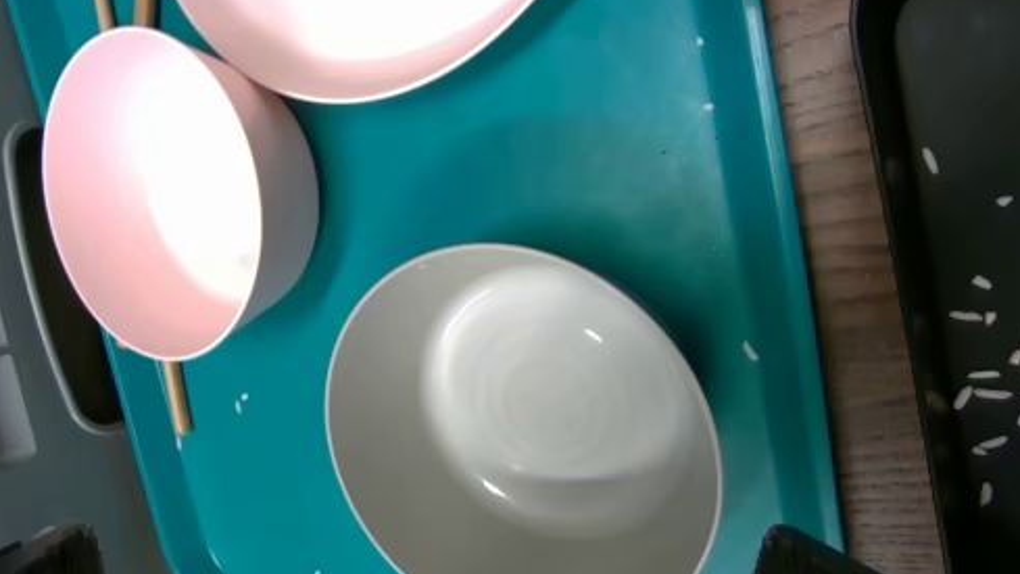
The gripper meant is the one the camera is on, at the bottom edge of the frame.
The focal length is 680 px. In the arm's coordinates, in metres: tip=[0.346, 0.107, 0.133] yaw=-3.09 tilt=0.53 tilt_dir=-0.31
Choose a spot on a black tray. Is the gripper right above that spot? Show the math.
Black tray: at (996, 88)
Spot straight below the gripper: (636, 335)
Error right in the image ≈ 0.076 m
Error up in the image ≈ 0.070 m
Image right, in the arm's axes = (cos(yaw), sin(yaw)) = (cos(-3.09), sin(-3.09)) = (-0.999, -0.052)
Image up, in the arm's axes = (-sin(yaw), cos(yaw)) = (0.052, -0.999)
Move = error right × image right + error up × image up = 0.076 × (-0.999, -0.052) + 0.070 × (0.052, -0.999) = (-0.072, -0.074) m
Target = tip + move = (0.346, 0.107) + (-0.072, -0.074) = (0.274, 0.033) m
Length of the move = √((-0.072)² + (-0.074)²) = 0.103 m
Lined up (within 0.02 m)? 0.103 ≥ 0.02, so no
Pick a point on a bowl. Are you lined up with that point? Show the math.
Bowl: at (522, 426)
Spot straight below the gripper: (636, 335)
Error right in the image ≈ -0.036 m
Error up in the image ≈ -0.038 m
Image right, in the arm's axes = (cos(yaw), sin(yaw)) = (cos(-3.09), sin(-3.09)) = (-0.999, -0.052)
Image up, in the arm's axes = (-sin(yaw), cos(yaw)) = (0.052, -0.999)
Move = error right × image right + error up × image up = -0.036 × (-0.999, -0.052) + (-0.038) × (0.052, -0.999) = (0.034, 0.040) m
Target = tip + move = (0.346, 0.107) + (0.034, 0.040) = (0.380, 0.147) m
Length of the move = √(0.034² + 0.040²) = 0.052 m
Lined up (within 0.02 m)? 0.052 ≥ 0.02, so no
